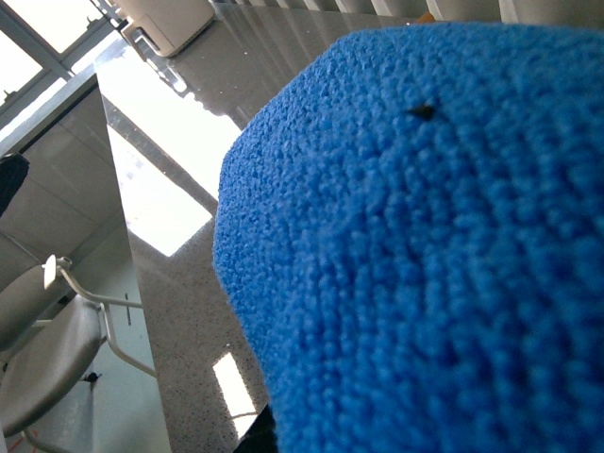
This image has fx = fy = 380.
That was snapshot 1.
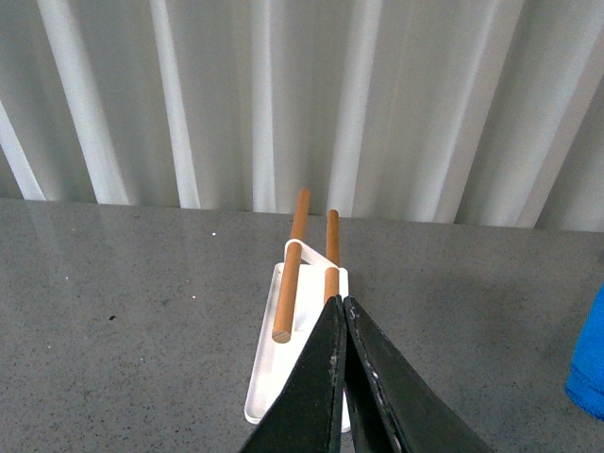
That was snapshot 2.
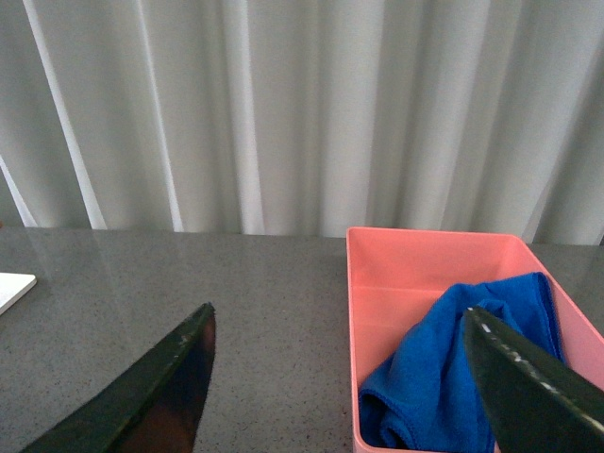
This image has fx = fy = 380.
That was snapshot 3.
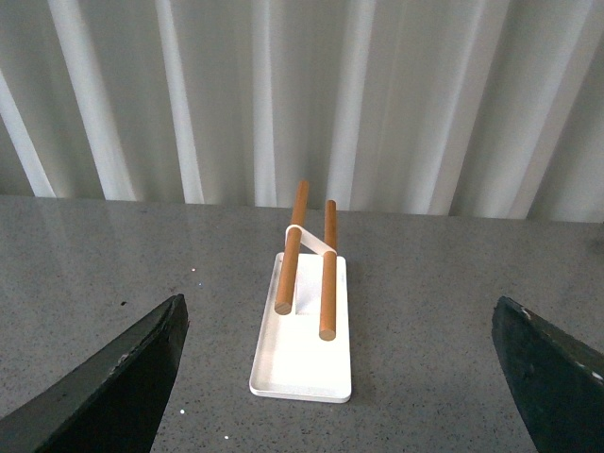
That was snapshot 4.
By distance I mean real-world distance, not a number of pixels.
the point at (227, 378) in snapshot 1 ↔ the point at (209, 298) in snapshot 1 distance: 13 cm
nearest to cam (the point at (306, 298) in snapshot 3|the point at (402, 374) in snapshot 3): the point at (402, 374) in snapshot 3
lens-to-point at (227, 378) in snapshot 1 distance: 41 cm
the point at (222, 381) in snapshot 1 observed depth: 41 cm
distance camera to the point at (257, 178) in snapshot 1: 8 cm
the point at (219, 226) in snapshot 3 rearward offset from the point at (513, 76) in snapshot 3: 19 cm
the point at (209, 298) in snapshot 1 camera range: 50 cm
